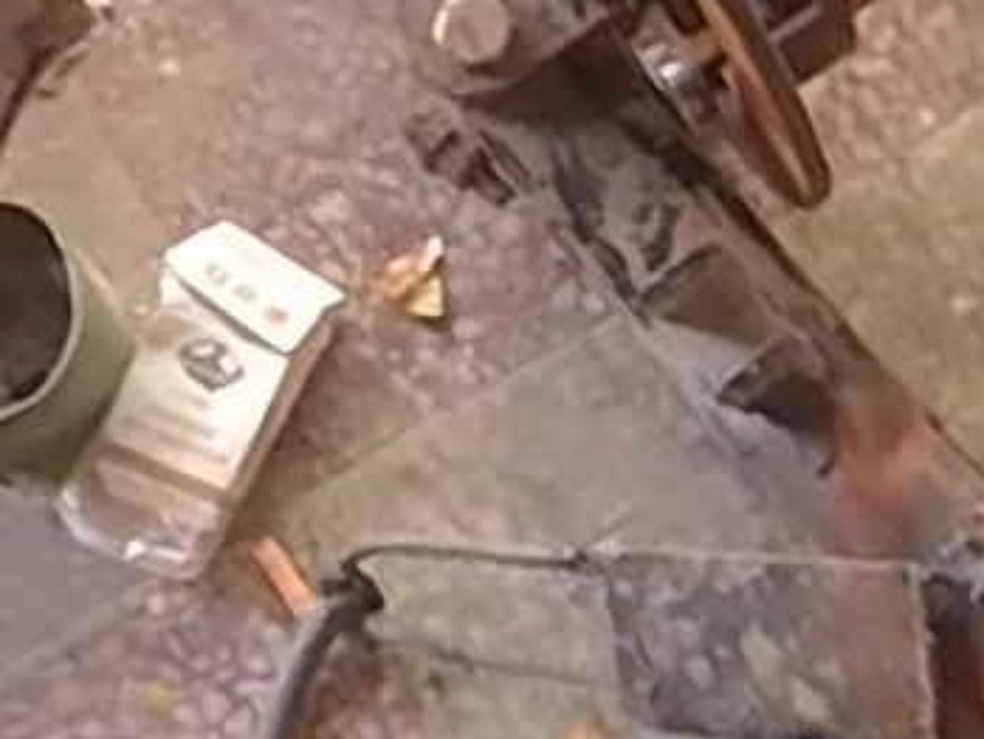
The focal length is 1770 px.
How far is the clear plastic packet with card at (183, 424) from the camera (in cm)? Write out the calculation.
Edges: (271, 247), (115, 560)
Real size ≈ 13.2 cm
Size in pixels = √((271 − 115)² + (560 − 247)²) = 350 px
Depth = focal length × real size / size in pixels = 1770 × 13.2 / 350 = 66.8 cm
